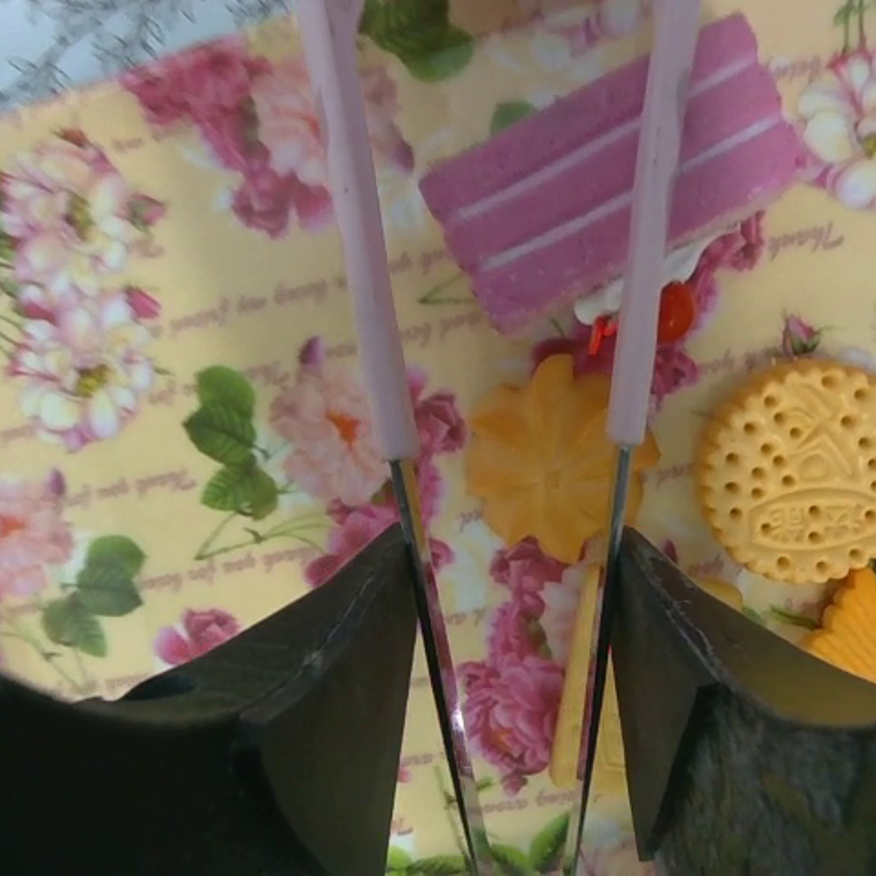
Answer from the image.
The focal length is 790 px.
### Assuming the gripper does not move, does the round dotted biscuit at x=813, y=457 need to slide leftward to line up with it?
Yes.

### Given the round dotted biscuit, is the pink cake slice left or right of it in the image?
Left.

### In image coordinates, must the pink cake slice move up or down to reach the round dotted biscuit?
Down.

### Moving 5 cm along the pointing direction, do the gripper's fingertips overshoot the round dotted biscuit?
Yes.

